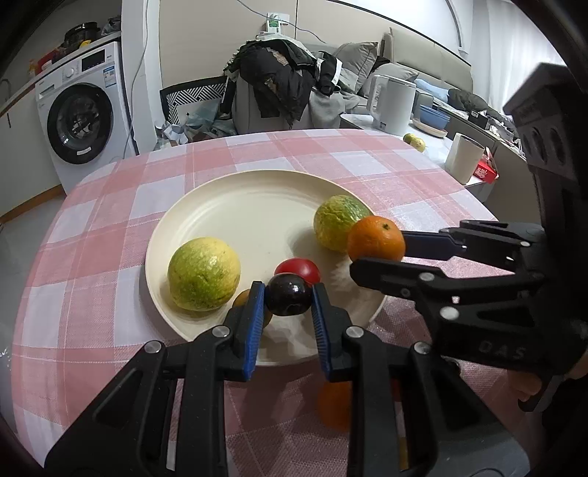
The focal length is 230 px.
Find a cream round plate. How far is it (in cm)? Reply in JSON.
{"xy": [262, 212], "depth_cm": 22.1}
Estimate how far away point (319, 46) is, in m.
1.333
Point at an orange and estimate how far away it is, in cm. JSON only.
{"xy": [376, 237], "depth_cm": 12.5}
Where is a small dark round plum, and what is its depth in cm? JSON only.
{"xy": [289, 295], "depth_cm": 11.2}
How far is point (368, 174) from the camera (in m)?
0.306
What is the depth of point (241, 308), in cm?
10.3
